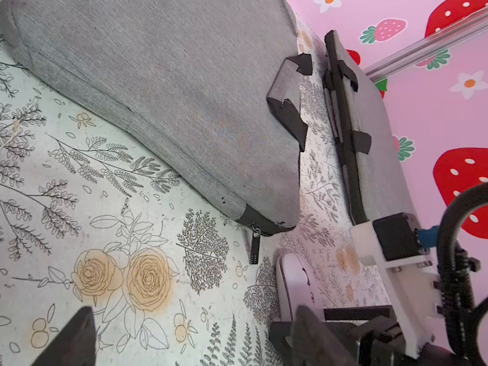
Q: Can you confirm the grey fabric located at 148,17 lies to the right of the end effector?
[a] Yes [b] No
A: b
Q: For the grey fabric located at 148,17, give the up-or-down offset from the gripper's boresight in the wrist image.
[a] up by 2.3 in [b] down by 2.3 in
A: a
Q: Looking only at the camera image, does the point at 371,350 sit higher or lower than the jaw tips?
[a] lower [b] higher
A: a
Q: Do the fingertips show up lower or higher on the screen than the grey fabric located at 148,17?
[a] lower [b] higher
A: a
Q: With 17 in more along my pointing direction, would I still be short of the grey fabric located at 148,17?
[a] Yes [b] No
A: b
